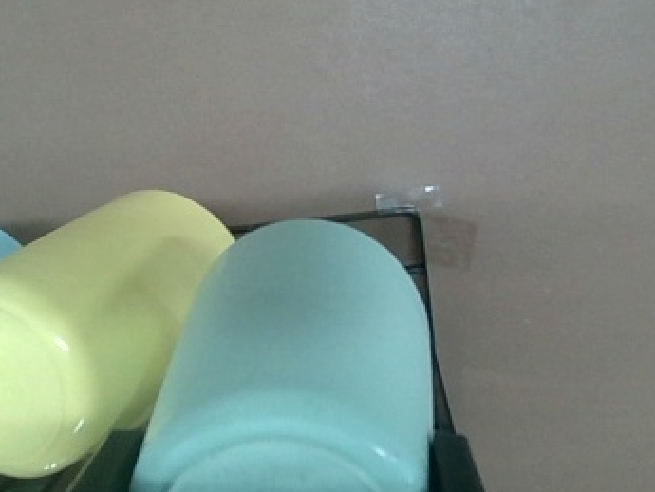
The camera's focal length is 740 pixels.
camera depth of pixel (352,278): 0.18 m
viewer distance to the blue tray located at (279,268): not in this picture
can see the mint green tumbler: Y
